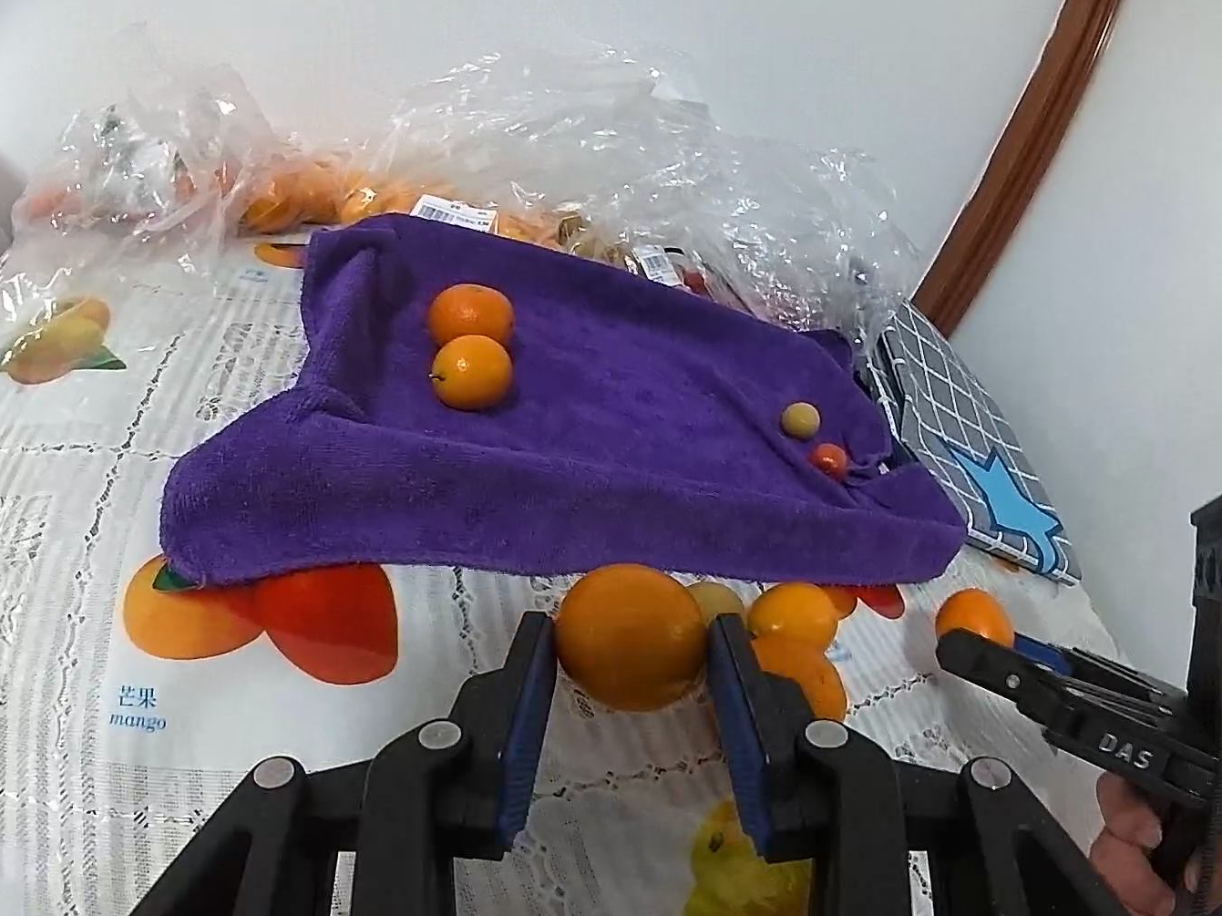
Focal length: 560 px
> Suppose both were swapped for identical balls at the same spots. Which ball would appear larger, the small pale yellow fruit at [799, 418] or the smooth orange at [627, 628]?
the smooth orange
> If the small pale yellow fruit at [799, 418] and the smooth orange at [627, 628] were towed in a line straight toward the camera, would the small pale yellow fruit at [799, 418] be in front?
no
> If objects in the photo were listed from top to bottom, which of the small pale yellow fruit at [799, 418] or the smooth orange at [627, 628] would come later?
the smooth orange
